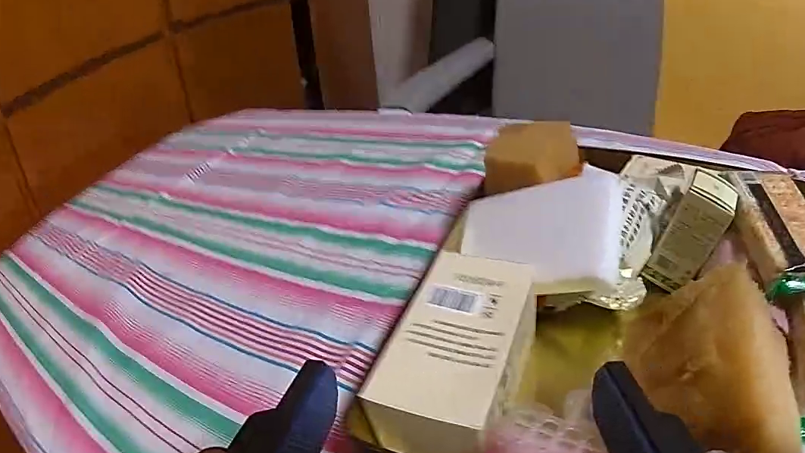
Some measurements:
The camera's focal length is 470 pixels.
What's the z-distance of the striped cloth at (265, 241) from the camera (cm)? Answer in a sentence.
From where the picture was taken, the striped cloth at (265, 241) is about 36.5 centimetres away.

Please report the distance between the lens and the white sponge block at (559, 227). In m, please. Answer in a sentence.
The range from the camera to the white sponge block at (559, 227) is 0.237 metres.

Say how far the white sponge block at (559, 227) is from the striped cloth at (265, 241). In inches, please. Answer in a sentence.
The 3D distance between the white sponge block at (559, 227) and the striped cloth at (265, 241) comes to 9.9 inches.

